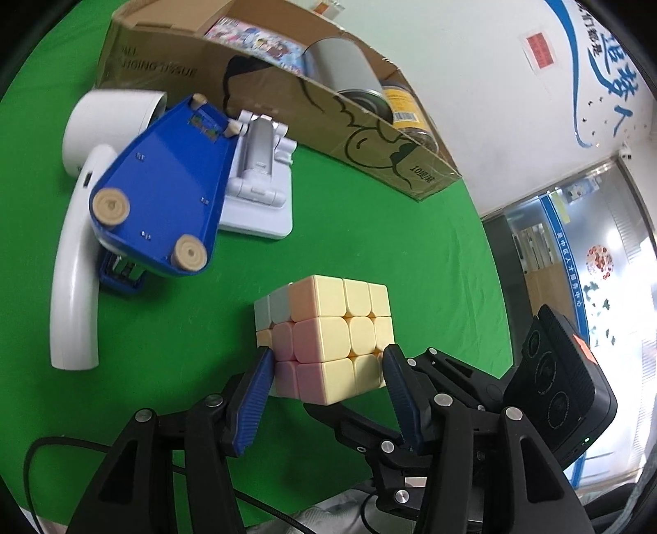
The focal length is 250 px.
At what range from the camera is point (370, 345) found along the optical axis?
0.408ft

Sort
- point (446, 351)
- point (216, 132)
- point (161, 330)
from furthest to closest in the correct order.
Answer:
point (446, 351) > point (216, 132) > point (161, 330)

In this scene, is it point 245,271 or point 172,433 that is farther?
point 245,271

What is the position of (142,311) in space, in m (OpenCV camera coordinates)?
(-0.099, 0.014, 0.106)

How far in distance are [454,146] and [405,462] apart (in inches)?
72.60

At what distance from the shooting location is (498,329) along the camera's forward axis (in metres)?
0.47

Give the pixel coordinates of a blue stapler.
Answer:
(164, 193)

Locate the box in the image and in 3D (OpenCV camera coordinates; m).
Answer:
[369, 135], at (0.038, -0.143, 0.212)

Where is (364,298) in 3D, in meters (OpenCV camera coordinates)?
(0.018, 0.008, 0.129)

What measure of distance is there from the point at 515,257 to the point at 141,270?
298.0 cm

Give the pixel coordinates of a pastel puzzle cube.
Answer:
(328,337)

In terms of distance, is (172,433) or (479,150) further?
(479,150)

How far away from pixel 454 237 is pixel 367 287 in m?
0.36

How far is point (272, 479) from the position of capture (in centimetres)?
12.0

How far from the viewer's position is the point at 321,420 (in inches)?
4.84

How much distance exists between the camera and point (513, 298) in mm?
2199

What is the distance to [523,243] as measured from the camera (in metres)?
2.11

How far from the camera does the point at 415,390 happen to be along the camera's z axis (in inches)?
3.31

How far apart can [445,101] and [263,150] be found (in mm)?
1411

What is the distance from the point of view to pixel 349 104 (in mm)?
173

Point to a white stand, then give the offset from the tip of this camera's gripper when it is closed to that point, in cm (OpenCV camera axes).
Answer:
(263, 180), offset (-4.4, -10.2, 2.2)
